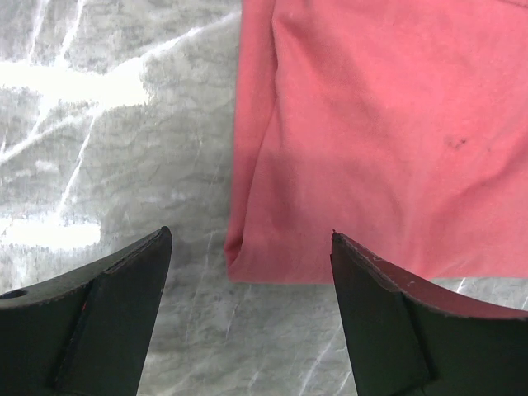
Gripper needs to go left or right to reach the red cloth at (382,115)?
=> right
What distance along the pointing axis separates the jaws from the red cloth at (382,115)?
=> 3 in
